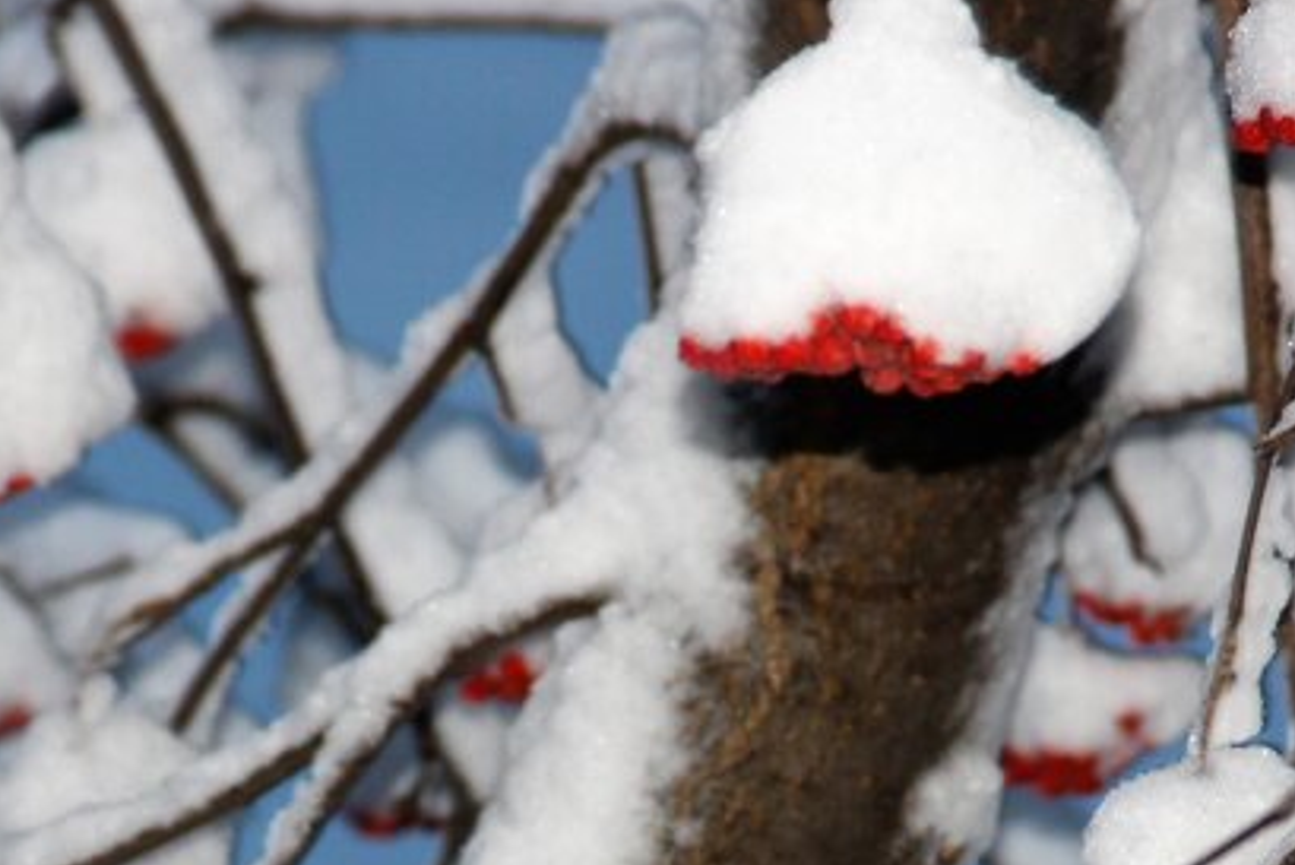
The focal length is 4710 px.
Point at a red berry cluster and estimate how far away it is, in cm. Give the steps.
Pixel: (856, 353)
Edges: (682, 346), (1033, 362)
Size in pixels = sqrt((1033 - 682)^2 + (362 - 346)^2) = 351 px
Physical size ≈ 8.8 cm
Distance from the camera = focal length * physical size / size in pixels = 4710 * 8.8 / 351 = 118.1 cm
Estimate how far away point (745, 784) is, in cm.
158.6
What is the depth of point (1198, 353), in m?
1.580
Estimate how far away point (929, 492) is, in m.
1.537
